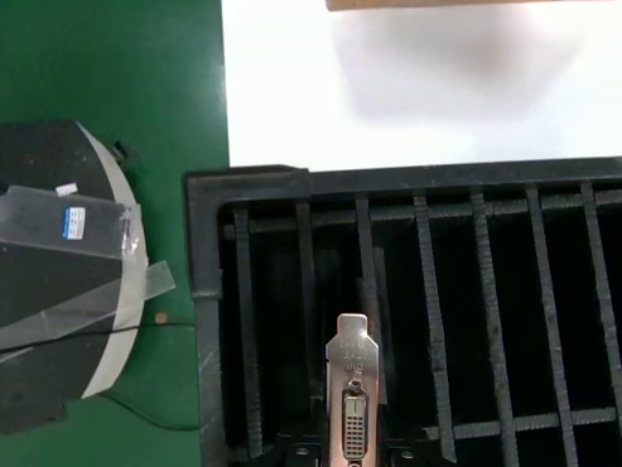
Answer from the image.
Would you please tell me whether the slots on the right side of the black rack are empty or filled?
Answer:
They look empty
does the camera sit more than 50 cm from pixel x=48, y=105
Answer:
yes
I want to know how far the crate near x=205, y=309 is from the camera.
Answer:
28.3 cm
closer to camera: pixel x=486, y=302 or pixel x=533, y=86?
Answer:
pixel x=486, y=302
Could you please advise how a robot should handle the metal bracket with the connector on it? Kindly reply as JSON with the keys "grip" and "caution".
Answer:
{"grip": "Hold the metal plate gently by its side edges", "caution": "Avoid pressing on the connector or bending the thin metal"}
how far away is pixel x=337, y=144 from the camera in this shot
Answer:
46.0 cm
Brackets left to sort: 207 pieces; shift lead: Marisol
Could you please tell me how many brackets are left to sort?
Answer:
207 pieces
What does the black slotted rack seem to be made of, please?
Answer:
It seems to be made of black plastic.
